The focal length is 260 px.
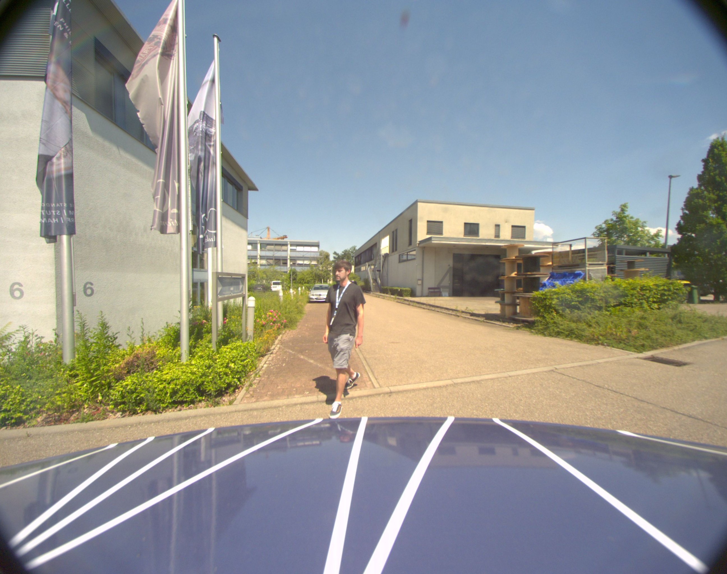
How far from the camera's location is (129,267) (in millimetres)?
8180

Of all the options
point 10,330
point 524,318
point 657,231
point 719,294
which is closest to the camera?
point 10,330

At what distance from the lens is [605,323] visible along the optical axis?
686 cm

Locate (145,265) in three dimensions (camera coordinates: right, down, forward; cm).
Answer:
(-761, -83, 885)

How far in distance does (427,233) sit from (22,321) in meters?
23.7

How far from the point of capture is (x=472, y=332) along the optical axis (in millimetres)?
8441

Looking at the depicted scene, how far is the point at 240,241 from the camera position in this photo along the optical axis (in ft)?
58.0

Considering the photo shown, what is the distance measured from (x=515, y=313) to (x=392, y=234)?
2437 cm

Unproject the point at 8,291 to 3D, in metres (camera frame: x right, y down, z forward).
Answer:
(-8.12, 0.04, 5.82)

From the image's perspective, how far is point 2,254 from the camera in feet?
19.0

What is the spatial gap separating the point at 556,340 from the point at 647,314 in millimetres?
3625

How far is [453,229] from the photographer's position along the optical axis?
80.2 feet

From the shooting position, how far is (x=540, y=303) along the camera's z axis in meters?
7.54

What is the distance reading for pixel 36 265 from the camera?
589 centimetres

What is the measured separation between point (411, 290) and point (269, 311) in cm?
1715

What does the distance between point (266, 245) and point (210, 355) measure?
192 feet

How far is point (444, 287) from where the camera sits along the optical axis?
968 inches

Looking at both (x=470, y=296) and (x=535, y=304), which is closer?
(x=535, y=304)

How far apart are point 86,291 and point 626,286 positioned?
15.7 m

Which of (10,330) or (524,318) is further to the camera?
(524,318)

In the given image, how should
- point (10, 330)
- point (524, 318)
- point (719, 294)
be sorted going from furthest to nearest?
point (719, 294) → point (524, 318) → point (10, 330)

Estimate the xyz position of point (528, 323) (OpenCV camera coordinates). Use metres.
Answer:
(5.50, 1.11, 8.56)
